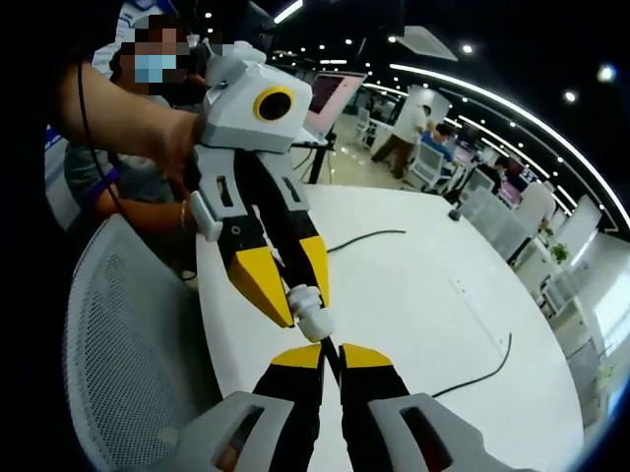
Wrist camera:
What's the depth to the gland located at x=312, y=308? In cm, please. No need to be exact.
11 cm

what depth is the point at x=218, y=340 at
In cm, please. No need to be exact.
24 cm

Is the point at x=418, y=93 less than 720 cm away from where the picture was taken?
yes

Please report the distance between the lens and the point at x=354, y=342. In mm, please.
305 mm

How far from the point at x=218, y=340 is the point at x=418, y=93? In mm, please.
5829 mm

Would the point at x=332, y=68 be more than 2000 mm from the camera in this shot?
yes

